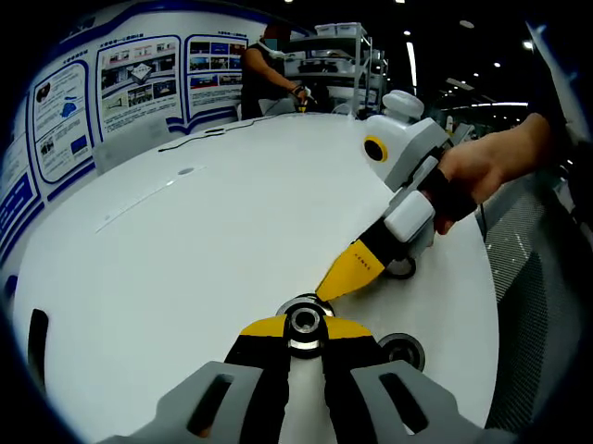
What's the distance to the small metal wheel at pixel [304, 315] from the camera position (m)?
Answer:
Maybe 0.13 meters.
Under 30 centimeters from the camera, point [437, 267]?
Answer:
yes
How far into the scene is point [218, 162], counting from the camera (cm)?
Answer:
Roughly 42 centimeters from the viewpoint.
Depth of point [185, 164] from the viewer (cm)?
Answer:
It's 43 centimeters away.
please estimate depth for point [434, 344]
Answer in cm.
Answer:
About 11 centimeters from the camera.
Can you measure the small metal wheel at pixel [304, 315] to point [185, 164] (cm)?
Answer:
approx 49 centimeters
